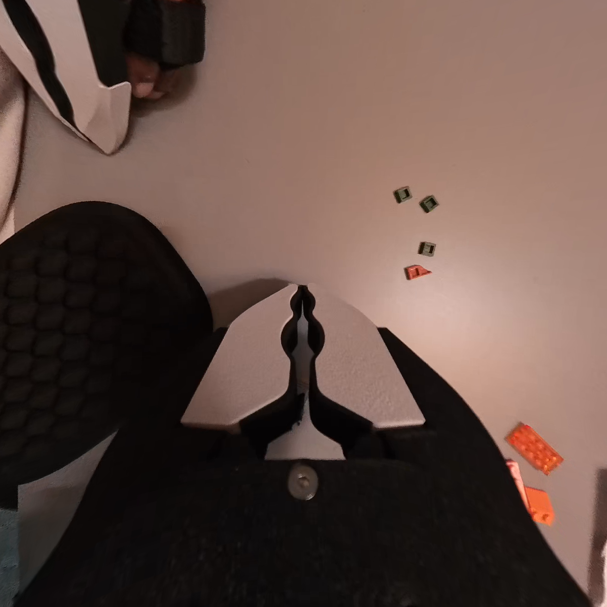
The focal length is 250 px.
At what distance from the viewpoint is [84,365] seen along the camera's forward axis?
0.15 meters

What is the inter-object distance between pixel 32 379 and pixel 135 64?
0.18 meters

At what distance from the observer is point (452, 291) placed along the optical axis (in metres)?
0.17

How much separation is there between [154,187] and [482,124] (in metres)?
0.21

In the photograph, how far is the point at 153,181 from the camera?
0.16m

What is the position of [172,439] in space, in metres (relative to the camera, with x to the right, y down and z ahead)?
(-0.031, 0.032, 0.060)

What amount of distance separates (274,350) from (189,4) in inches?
5.85

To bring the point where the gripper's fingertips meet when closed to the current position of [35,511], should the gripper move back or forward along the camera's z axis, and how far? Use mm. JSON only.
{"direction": "forward", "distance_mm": 29}

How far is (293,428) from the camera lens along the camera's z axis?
0.17m

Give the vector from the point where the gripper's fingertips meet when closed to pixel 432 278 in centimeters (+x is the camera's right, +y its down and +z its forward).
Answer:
(8.4, -0.8, 2.1)

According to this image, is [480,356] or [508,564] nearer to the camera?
[508,564]

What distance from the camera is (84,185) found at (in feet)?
0.53

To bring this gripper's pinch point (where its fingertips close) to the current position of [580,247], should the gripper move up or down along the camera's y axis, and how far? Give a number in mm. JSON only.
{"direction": "up", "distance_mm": 28}

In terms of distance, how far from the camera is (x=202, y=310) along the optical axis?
15.8 centimetres

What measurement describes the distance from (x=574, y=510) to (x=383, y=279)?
20.8 cm

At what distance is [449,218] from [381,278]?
57 millimetres

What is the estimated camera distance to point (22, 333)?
0.15 meters

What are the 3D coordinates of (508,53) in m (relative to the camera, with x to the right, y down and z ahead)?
(0.126, -0.153, 0.156)

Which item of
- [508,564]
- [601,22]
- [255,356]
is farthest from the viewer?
[601,22]

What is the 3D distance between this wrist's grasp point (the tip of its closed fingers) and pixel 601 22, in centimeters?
24.3

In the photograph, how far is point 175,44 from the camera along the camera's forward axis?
11.3 cm

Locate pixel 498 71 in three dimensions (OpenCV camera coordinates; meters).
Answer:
(0.120, -0.143, 0.157)

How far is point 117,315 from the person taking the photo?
0.15 meters

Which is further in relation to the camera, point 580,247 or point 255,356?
point 580,247

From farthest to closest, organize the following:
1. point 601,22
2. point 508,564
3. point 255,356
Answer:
point 601,22 > point 255,356 > point 508,564

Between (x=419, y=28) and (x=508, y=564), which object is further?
(x=419, y=28)

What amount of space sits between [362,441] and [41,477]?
21.9 centimetres
